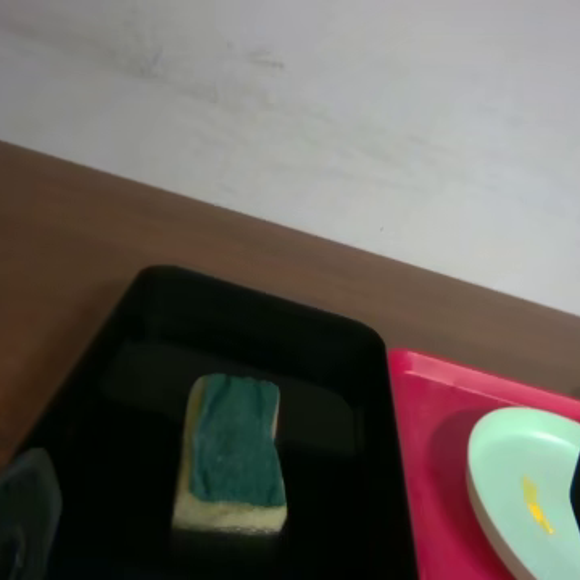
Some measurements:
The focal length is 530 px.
How wide does the sponge seen at column 229, row 493 measure in mm? Answer in JSON.
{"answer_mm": 51}

Need the farther of the sponge seen at column 229, row 493 and the red tray seen at column 448, row 393 from the camera. Answer in JSON.
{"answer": "red tray"}

